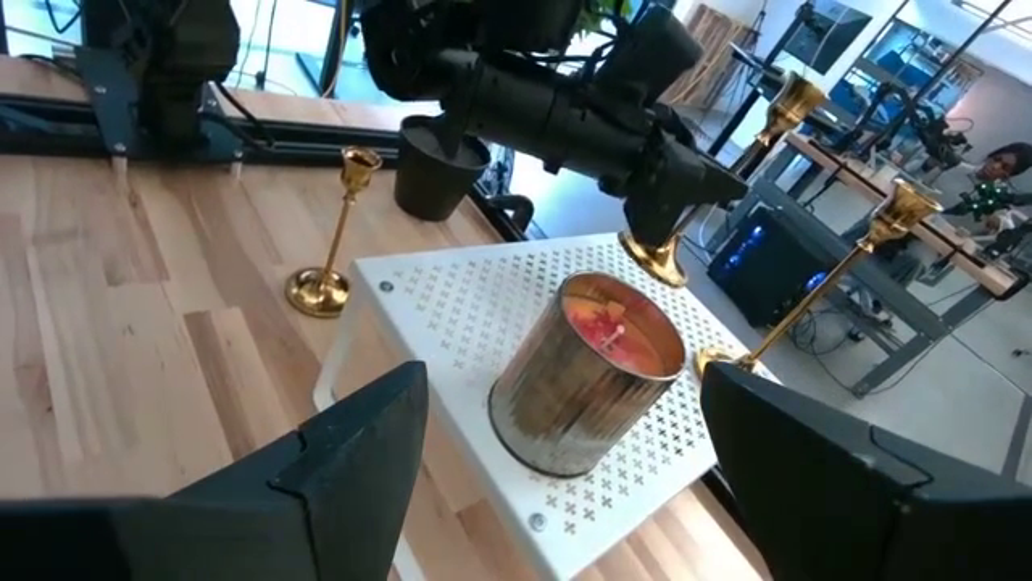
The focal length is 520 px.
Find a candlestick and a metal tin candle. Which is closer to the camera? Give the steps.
Candlestick: pixel (316, 284), depth ≈ 51.2 cm
Metal tin candle: pixel (597, 363), depth ≈ 24.1 cm
Depths: 24.1 < 51.2
Closer to the camera: metal tin candle
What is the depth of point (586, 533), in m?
0.272
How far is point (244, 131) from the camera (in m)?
0.618
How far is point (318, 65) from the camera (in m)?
2.806
